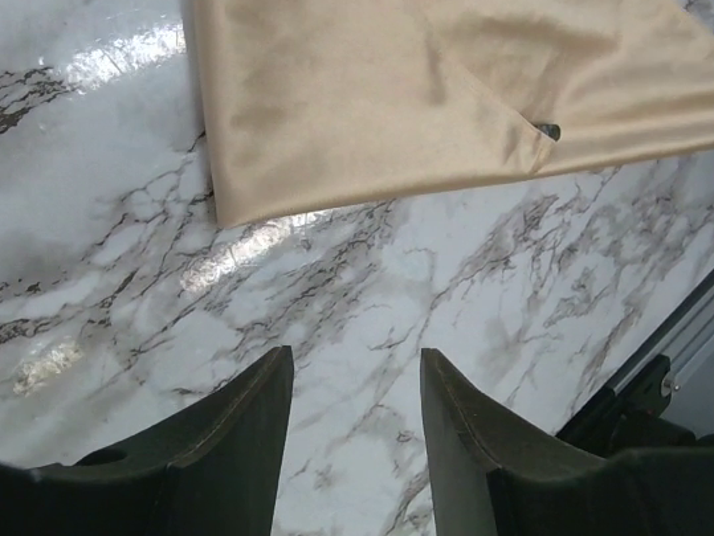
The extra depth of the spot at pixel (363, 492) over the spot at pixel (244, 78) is nine centimetres.
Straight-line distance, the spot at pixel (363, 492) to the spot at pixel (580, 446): twenty-five centimetres.
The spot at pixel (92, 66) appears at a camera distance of twenty centimetres.
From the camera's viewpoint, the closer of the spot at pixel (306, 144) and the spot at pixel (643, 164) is the spot at pixel (306, 144).
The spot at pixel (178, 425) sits nine centimetres from the camera.
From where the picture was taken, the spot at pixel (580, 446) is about forty-seven centimetres away.
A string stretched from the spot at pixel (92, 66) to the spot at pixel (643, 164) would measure forty-two centimetres.
